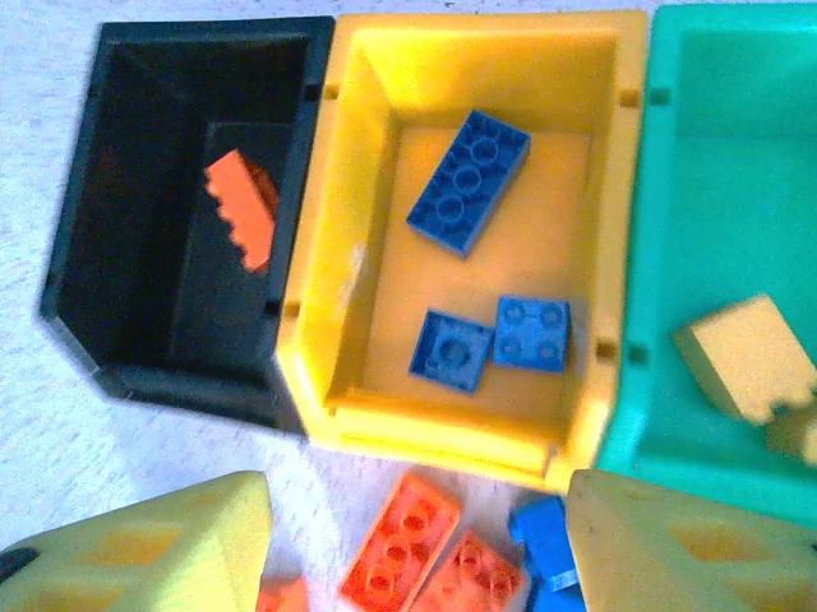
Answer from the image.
1. The blue brick at (455, 207) width?
roughly 34 millimetres
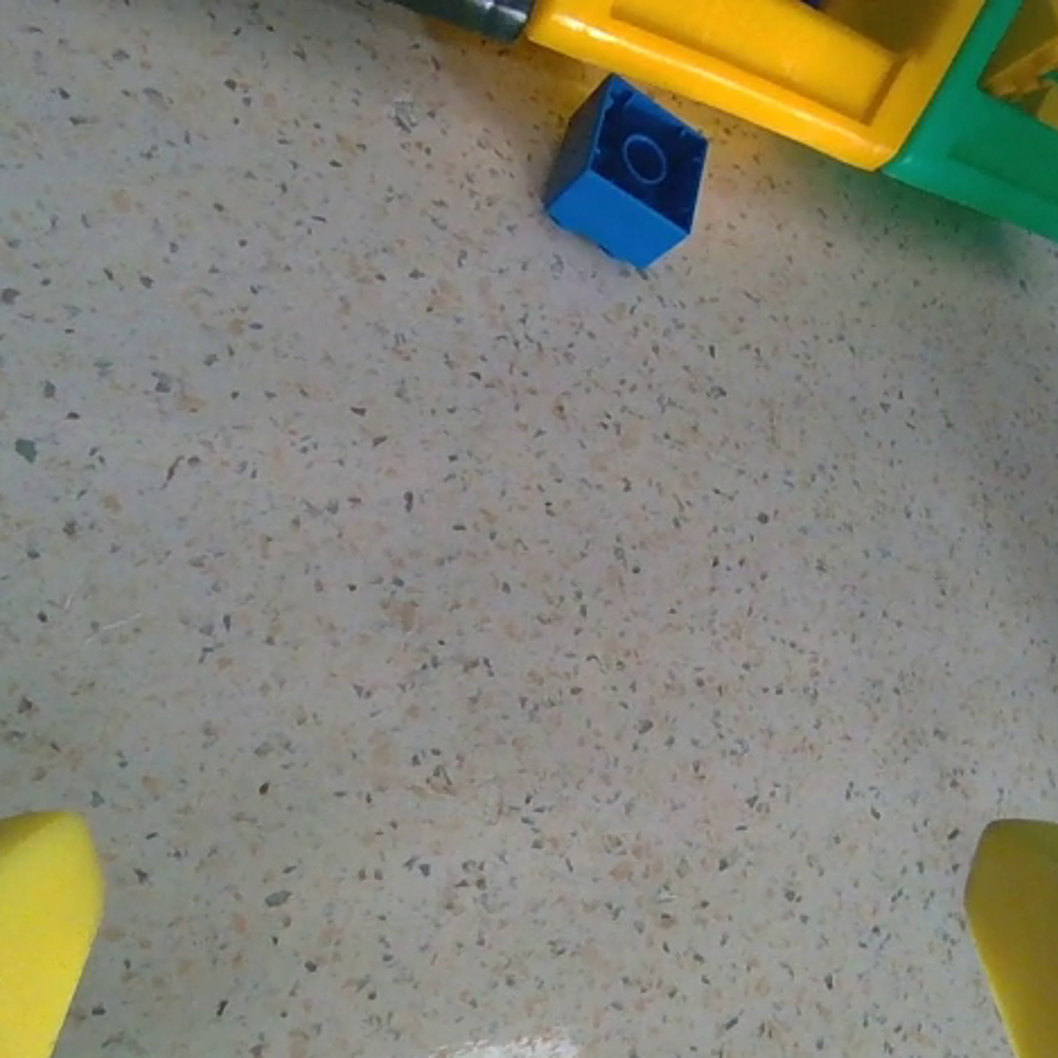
2. The blue lego at (626, 174) width?
roughly 36 millimetres
